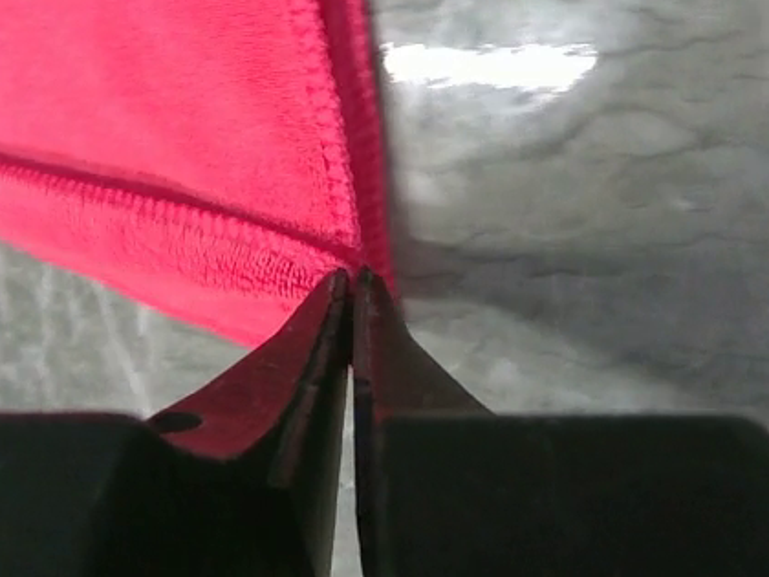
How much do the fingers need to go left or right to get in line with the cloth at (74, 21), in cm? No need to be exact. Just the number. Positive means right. -7
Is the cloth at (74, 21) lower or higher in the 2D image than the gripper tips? higher
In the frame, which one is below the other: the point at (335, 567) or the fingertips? the point at (335, 567)
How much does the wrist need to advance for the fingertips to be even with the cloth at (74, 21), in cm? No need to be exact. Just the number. 7
